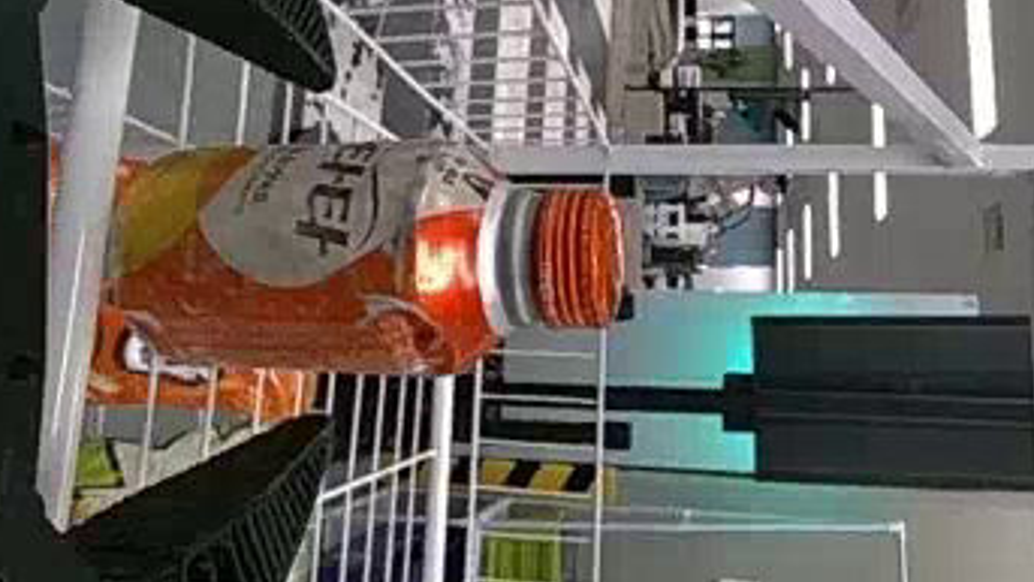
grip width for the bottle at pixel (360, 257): 6.0 cm.
